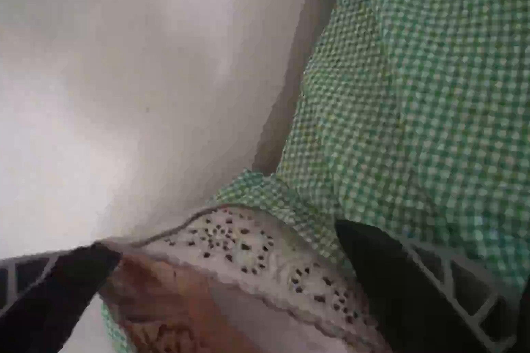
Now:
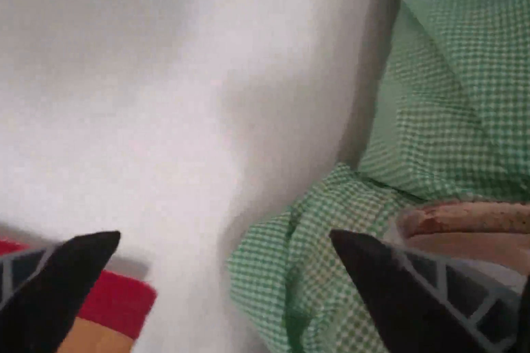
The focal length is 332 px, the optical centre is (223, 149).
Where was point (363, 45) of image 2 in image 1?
[306, 12]
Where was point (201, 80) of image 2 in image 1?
[77, 49]
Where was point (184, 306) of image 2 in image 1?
hidden
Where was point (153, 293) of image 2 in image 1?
hidden
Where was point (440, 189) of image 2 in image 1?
[352, 209]
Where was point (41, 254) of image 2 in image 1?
on the gripper
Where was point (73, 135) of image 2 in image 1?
out of view
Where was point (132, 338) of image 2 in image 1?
out of view
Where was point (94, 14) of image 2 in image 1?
out of view
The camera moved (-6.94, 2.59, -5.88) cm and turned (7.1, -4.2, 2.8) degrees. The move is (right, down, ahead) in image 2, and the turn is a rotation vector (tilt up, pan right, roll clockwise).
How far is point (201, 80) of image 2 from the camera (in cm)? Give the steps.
Same point in image 1: (77, 49)
Lens distortion: too large to triangulate
Depth ~ 30.1 cm
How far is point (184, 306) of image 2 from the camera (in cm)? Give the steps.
Same point in image 1: hidden, so can't triangulate
Depth ~ 29.3 cm
